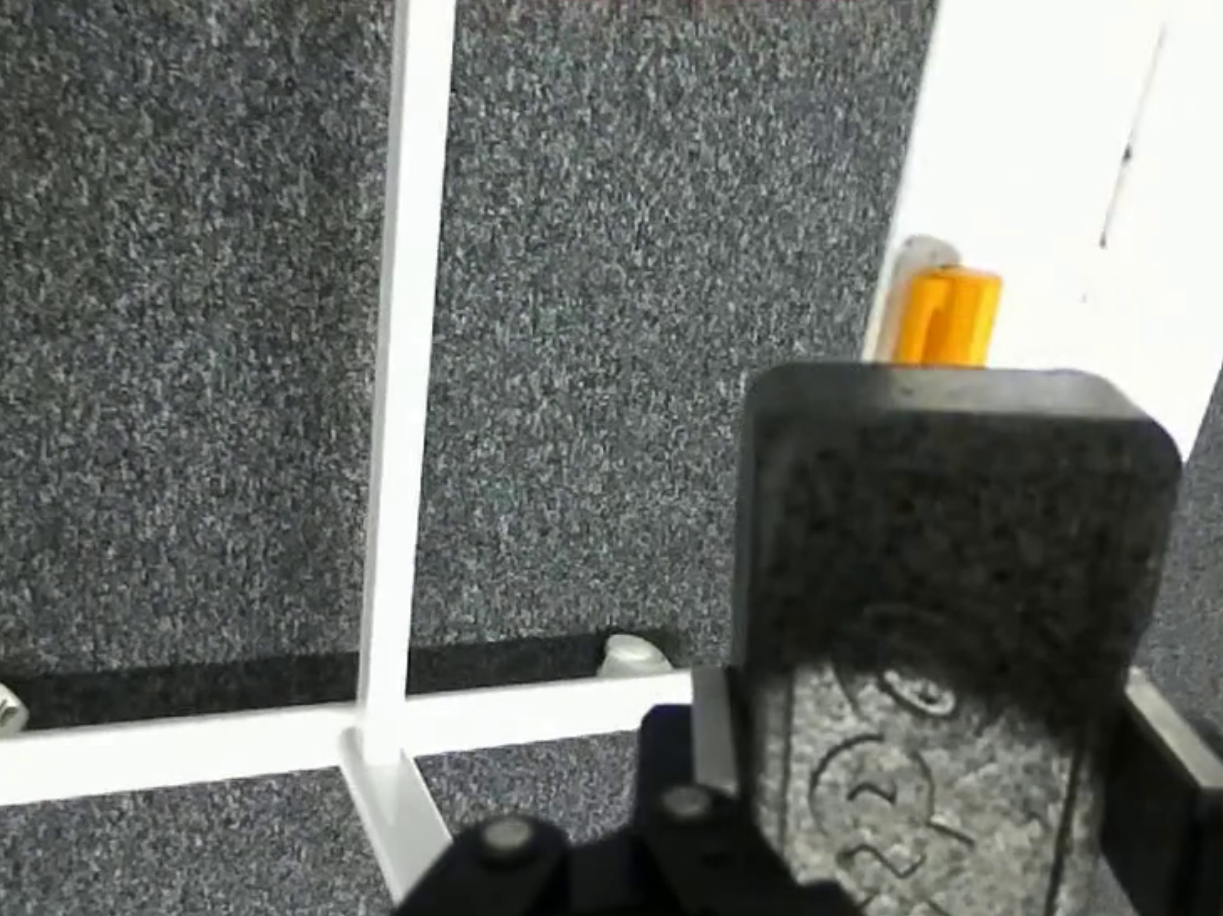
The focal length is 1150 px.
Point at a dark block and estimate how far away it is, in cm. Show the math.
Pixel: (947, 548)
Endpoints: (733, 636), (1120, 695)
Span in pixels = √((1120 − 733)² + (695 − 636)²) = 391 px
Physical span ≈ 5.0 cm
Depth = focal length × physical span / span in pixels = 1150 × 5.0 / 391 = 14.7 cm
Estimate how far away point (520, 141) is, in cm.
96.3
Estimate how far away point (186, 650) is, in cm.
101.7
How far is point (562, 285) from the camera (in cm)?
103.3
